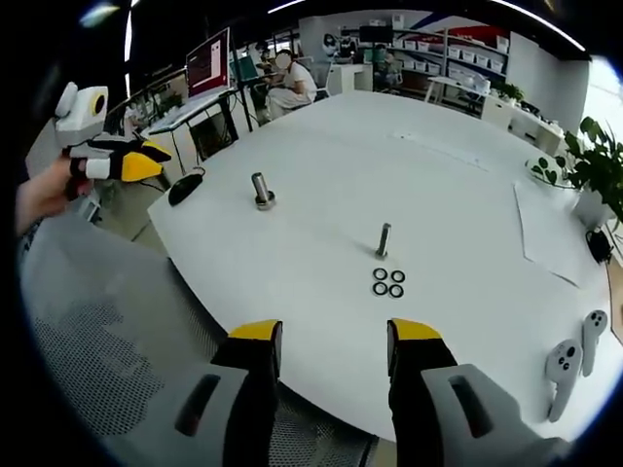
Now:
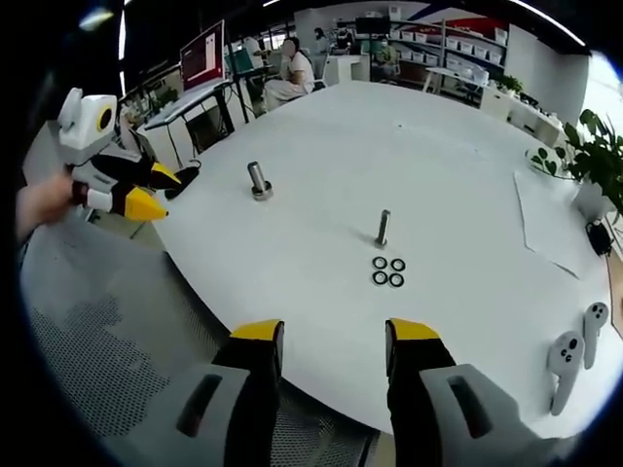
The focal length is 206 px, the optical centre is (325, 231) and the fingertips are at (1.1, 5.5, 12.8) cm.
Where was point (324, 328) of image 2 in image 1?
[324, 335]
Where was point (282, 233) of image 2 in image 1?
[284, 243]
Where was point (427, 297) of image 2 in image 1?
[426, 307]
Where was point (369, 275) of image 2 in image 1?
[369, 286]
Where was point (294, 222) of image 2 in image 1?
[296, 232]
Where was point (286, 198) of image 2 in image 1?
[289, 209]
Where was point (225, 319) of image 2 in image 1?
[225, 324]
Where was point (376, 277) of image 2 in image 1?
[376, 288]
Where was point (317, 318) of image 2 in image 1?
[317, 326]
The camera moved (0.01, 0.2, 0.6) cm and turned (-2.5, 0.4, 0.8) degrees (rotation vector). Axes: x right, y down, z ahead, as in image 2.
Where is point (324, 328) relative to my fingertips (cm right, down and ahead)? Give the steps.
Match in image 1: (324, 335)
Lens distortion: small
With the camera's turn undone = (324, 335) rotated by (2.5, -0.4, -0.8) degrees = (324, 324)
Disparity in y = 324 − 328 = -4 px, too small to triangulate
Depth ≈ 20.7 cm
Right of the camera ≈ -0.1 cm
Down from the camera ≈ 10.6 cm
Offset = (right, down, depth) − fingertips = (-0.1, 10.6, 20.7) − (1.1, 5.5, 12.8) = (-1.2, 5.1, 7.9) cm
Between the fingers? no
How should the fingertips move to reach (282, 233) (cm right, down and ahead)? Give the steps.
Match in image 1: (284, 243)
Lens distortion: small
With the camera's turn undone = (284, 243) rotated by (2.5, -0.4, -0.8) degrees = (283, 235)
Disparity in y = 235 − 233 = 2 px, too small to triangulate
Depth ≈ 29.5 cm
Right of the camera = (x − centre x) × depth / focal length = (282 − 325) × 29.5 / 206 = -6.2 cm
Down from the camera = (y − centre y) × depth / focal length = (233 − 231) × 29.5 / 206 = 0.3 cm
Offset = (right, down, depth) − fingertips = (-6.2, 0.3, 29.5) − (1.1, 5.5, 12.8) = (-7.3, -5.2, 16.7) cm
Between the fingers? no
